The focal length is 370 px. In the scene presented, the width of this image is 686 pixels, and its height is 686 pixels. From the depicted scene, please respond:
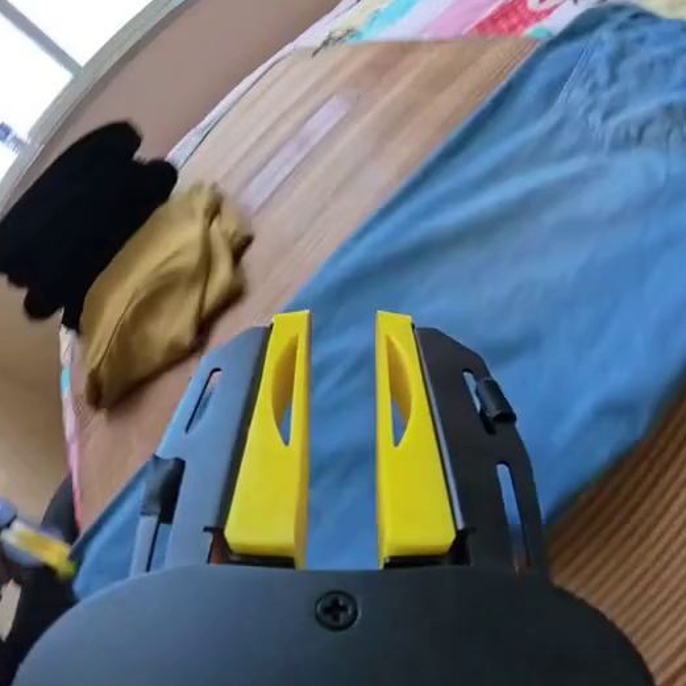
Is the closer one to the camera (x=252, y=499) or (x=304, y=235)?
(x=252, y=499)

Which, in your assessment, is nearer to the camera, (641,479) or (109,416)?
(641,479)

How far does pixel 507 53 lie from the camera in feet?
0.995

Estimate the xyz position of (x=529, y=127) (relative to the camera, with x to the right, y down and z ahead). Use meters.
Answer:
(0.145, -0.165, 0.235)

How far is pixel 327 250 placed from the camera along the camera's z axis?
31.5cm

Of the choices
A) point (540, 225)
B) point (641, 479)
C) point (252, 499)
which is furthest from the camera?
point (540, 225)

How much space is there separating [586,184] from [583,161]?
24mm

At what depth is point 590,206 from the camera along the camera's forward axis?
187mm

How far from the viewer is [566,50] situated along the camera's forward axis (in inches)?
9.44

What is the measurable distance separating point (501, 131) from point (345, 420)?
249 millimetres

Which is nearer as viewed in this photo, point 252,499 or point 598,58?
point 252,499

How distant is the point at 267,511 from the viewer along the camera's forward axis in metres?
0.066

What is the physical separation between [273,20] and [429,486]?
4.607 feet

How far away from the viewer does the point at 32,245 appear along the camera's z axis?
0.420 m

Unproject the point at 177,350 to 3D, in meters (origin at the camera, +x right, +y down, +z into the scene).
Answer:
(-0.173, 0.009, 0.362)

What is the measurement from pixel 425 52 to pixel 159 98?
0.926m

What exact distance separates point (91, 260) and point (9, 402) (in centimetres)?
115.0

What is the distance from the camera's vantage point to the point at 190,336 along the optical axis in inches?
13.81

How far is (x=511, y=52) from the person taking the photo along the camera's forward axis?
30.1 cm

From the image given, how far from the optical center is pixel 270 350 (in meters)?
0.101

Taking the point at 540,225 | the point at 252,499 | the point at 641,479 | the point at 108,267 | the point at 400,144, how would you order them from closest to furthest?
the point at 252,499 < the point at 641,479 < the point at 540,225 < the point at 400,144 < the point at 108,267

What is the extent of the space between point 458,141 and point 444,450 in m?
0.272

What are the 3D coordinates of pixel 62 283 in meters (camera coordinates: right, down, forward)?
(-0.430, -0.087, 0.464)
